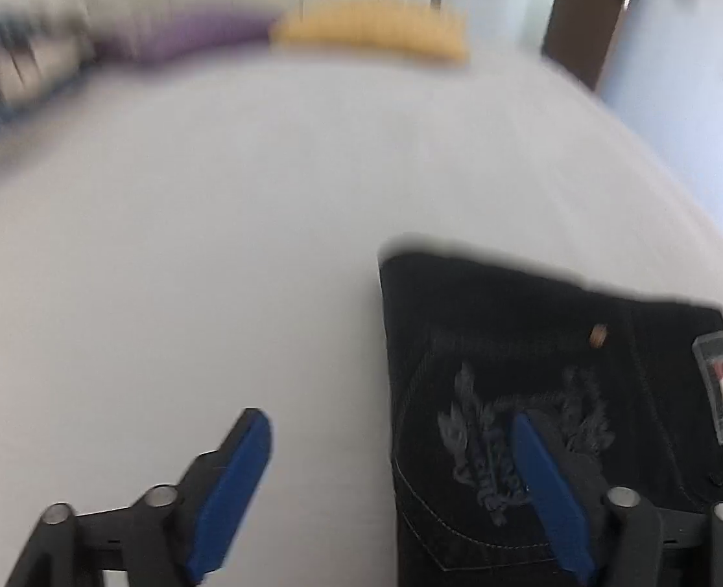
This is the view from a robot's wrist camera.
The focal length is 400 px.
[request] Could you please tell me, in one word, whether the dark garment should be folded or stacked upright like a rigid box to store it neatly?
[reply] Folded
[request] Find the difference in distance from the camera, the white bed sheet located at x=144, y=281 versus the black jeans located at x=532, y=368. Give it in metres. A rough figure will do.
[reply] About 0.05 m further away.
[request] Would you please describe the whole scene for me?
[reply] A folded dark denim garment with decorative stitching on its pocket lies on a wide white surface that looks like a bed. Blurry purple and yellow items that look like pillows or cushions are at the far end. The two blue-padded fingers of a gripper reach in from the bottom of the view.
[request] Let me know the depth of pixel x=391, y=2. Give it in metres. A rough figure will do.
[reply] It's roughly 0.74 m from the lens.
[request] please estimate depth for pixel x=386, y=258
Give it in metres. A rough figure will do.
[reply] Approximately 0.26 m.
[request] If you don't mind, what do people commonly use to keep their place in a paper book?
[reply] A bookmark
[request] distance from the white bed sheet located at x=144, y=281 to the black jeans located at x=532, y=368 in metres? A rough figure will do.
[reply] About 0.26 m apart.
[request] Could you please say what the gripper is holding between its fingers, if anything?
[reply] The gripper does not appear to be holding anything between its open fingers.
